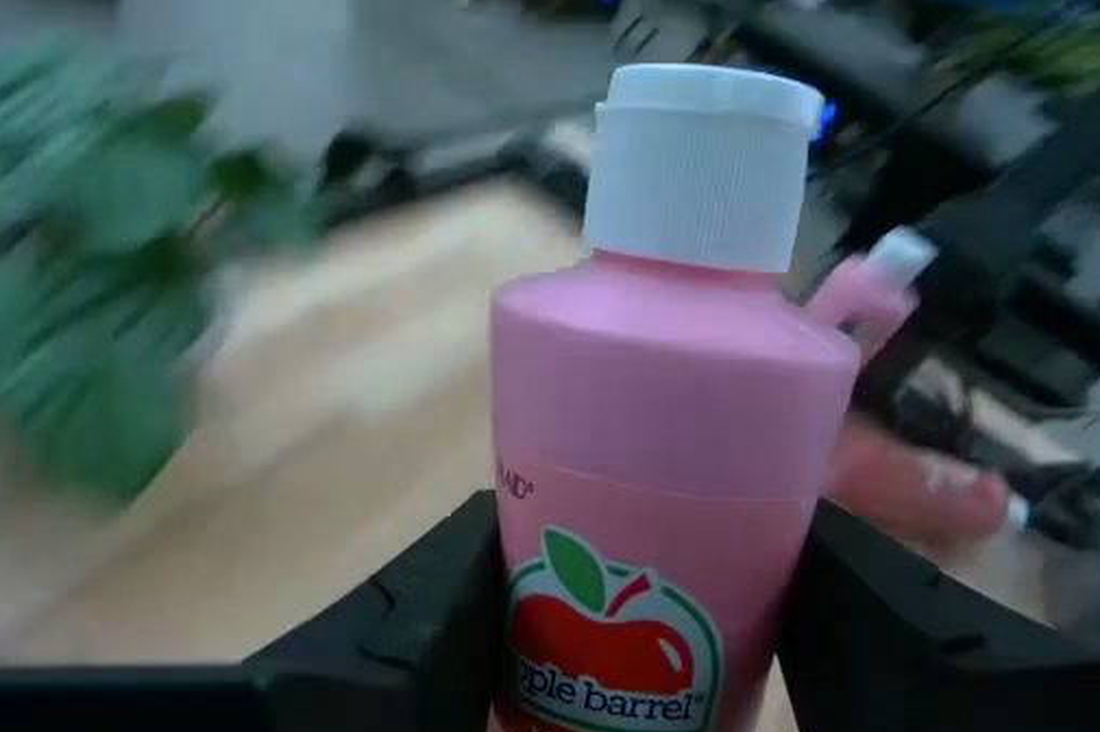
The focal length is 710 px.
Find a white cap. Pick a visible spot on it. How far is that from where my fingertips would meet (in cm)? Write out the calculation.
Where the fingertips would meet: pixel (626, 515), depth: about 11.0 cm
White cap: pixel (700, 160), depth: about 7.6 cm
Forward = object depth - fingertip depth = 7.6 - 11.0 = -3.4 cm
Right of the fingertips: about 0.5 cm
Down from the fingertips: about -4.4 cm
Total distance = sqrt(forward^2 + right^2 + down^2) = sqrt((-3.4)^2 + 0.5^2 + (-4.4)^2) = 5.6 cm
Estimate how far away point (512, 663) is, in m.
0.088
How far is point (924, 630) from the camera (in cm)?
6.2
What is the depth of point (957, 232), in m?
0.483
